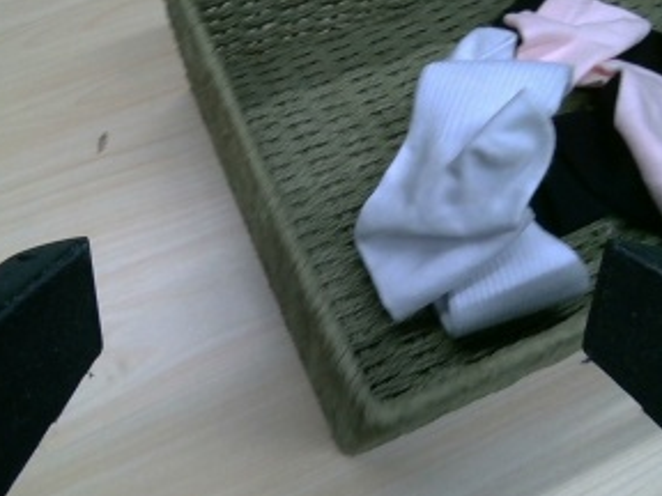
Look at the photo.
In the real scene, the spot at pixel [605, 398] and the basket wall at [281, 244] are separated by 203 mm, point to point.
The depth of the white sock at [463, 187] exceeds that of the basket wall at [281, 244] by 58 mm.
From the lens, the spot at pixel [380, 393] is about 254 mm away.
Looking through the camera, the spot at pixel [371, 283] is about 279 mm away.
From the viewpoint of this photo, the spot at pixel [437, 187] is 229 mm away.
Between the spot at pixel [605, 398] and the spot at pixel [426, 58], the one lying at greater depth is the spot at pixel [426, 58].
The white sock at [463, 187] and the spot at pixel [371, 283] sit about 81 mm from each other.
